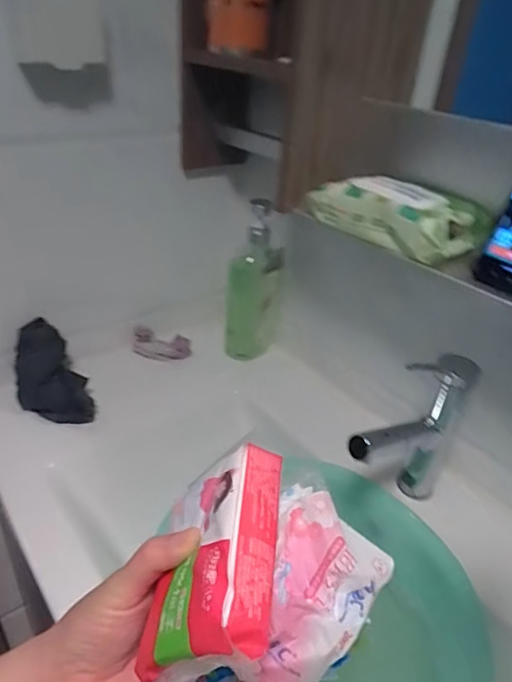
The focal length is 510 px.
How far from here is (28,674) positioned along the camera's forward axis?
0.882 ft

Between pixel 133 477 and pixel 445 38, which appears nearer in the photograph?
pixel 133 477

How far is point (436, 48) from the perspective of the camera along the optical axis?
107.1cm

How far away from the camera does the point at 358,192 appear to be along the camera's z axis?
557mm

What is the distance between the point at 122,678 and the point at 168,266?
71.4 cm

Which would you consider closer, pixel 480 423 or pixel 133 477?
pixel 480 423

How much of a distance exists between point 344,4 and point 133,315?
0.57 m

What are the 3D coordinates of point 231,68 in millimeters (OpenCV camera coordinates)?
(-34, -378, 704)

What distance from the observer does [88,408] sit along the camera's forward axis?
2.390 feet

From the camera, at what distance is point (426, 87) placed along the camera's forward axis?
1.12 m

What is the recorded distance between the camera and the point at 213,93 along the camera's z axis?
758mm

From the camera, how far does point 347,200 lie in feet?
1.86

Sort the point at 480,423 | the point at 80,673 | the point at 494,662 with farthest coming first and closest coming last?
the point at 480,423, the point at 494,662, the point at 80,673

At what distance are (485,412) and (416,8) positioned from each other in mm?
506

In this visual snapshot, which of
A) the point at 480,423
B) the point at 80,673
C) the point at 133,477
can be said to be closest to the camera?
the point at 80,673

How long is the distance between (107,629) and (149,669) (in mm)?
37

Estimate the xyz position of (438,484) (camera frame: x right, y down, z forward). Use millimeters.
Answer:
(238, 187, 662)

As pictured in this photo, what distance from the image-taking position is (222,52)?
0.68 m

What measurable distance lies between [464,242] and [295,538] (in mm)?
390

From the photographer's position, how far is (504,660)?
522 millimetres

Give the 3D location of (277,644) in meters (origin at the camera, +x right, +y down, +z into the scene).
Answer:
(0.011, 0.148, 0.247)

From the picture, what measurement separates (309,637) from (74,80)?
69.9cm

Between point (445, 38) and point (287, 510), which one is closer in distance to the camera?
point (287, 510)
